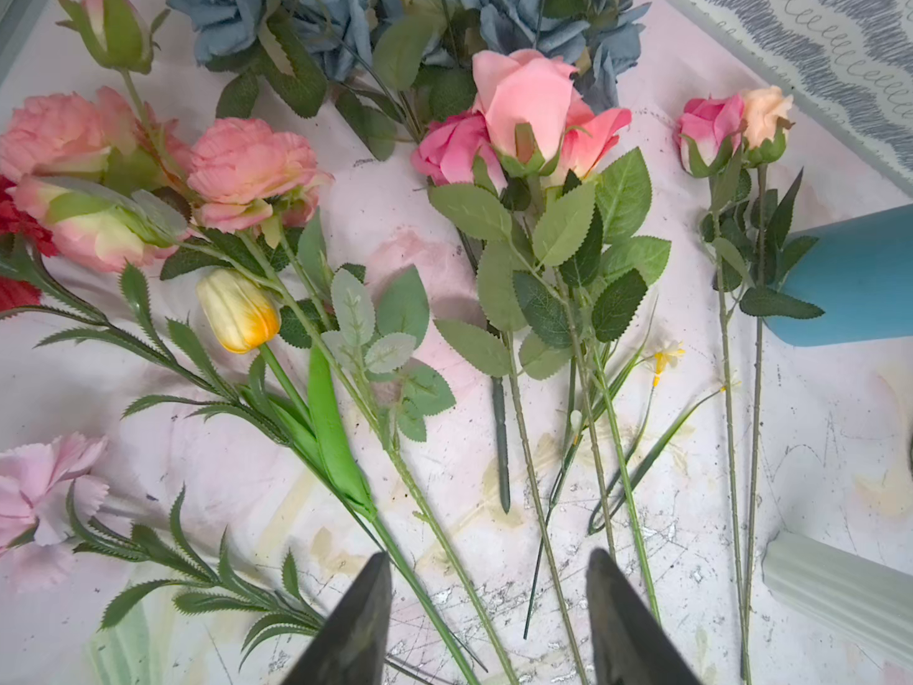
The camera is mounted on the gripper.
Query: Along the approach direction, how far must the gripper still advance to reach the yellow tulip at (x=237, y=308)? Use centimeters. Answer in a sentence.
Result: In the pointing direction, the distance still to close between the jaws and the yellow tulip at (x=237, y=308) is 14.0 centimeters.
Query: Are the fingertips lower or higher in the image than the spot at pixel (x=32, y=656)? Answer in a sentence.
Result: The fingertips are higher in the image.
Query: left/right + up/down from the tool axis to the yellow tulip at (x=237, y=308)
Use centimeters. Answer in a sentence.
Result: Lining up the fingers on the yellow tulip at (x=237, y=308) means moving them 13.2 centimeters left and 0.2 centimeters up.
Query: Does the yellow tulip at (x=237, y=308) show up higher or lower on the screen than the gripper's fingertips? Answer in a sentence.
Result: The yellow tulip at (x=237, y=308) is higher in the shot.
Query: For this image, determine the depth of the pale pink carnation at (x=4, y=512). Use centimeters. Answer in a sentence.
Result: From the viewpoint of this photo, the pale pink carnation at (x=4, y=512) is 17.7 centimeters away.
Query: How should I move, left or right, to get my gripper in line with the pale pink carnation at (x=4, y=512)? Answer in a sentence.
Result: Compared with the jaws, the pale pink carnation at (x=4, y=512) is off to the left.
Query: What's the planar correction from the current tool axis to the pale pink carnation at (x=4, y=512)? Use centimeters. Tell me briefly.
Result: Shift 20.6 centimeters left and 5.4 centimeters down.
